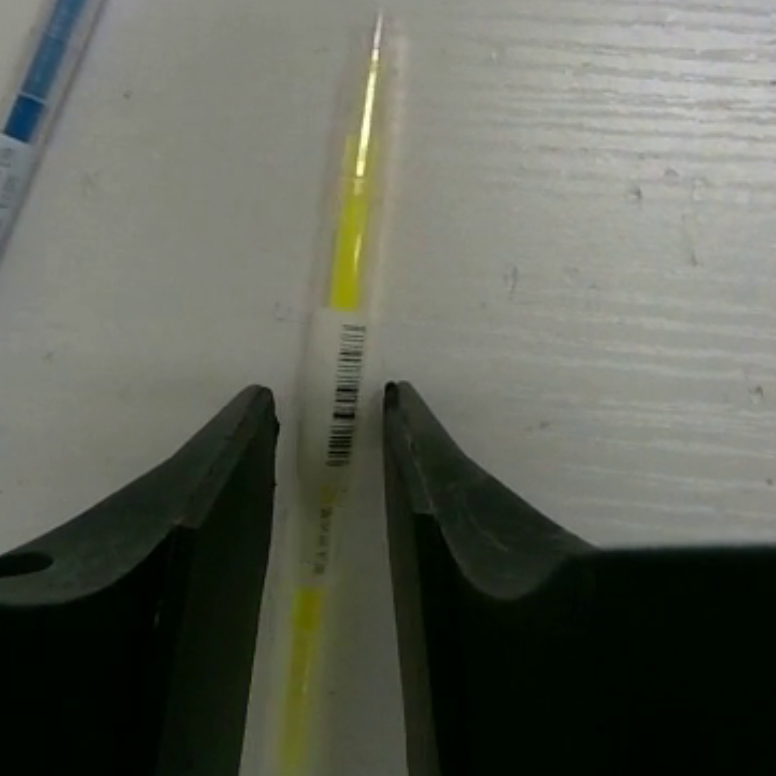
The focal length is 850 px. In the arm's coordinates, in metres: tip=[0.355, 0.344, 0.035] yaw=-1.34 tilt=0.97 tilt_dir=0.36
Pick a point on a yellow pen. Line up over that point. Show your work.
Yellow pen: pixel (351, 233)
Spot straight below the gripper: (329, 401)
Error right in the image ≈ 0.004 m
Error up in the image ≈ 0.030 m
Image right, in the arm's axes = (cos(yaw), sin(yaw)) = (cos(-1.34), sin(-1.34)) = (0.229, -0.973)
Image up, in the arm's axes = (-sin(yaw), cos(yaw)) = (0.973, 0.229)
Move = error right · image right + error up · image up = 0.004 · (0.229, -0.973) + 0.030 · (0.973, 0.229) = (0.030, 0.003) m
Goal = tip + move = (0.355, 0.344) + (0.030, 0.003) = (0.385, 0.347) m
Length of the move = √(0.030² + 0.003²) = 0.030 m
Lined up to begin with (within 0.02 m)? 0.030 ≥ 0.02, so no
